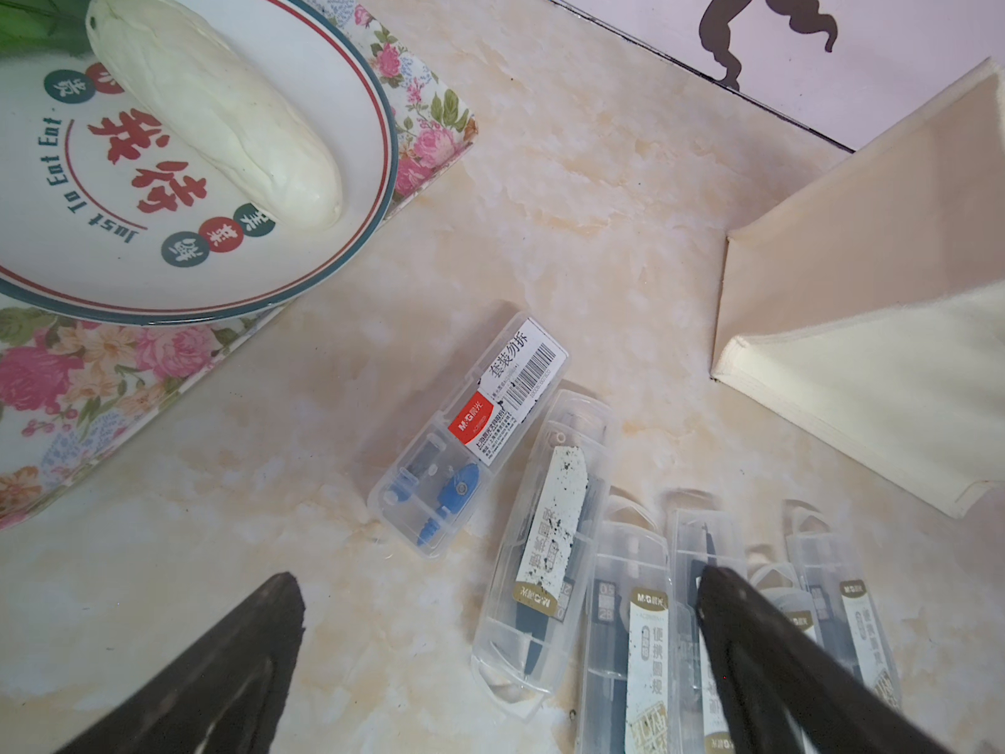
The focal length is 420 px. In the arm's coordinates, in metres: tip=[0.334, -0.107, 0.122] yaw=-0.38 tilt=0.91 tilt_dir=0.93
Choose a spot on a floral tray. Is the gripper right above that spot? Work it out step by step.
Floral tray: pixel (18, 392)
Spot straight below the gripper: (418, 576)
Gap right in the picture ≈ -0.162 m
Gap up in the picture ≈ 0.063 m
Picture right, in the arm's axes = (cos(yaw), sin(yaw)) = (cos(-0.38), sin(-0.38)) = (0.929, -0.371)
Picture up, in the arm's axes = (-sin(yaw), cos(yaw)) = (0.371, 0.929)
Move = gap right · picture right + gap up · picture up = -0.162 · (0.929, -0.371) + 0.063 · (0.371, 0.929) = (-0.127, 0.119) m
Goal = tip + move = (0.334, -0.107) + (-0.127, 0.119) = (0.207, 0.012) m
Length of the move = √((-0.127)² + 0.119²) = 0.174 m
Lined up (within 0.02 m)? 0.174 ≥ 0.02, so no
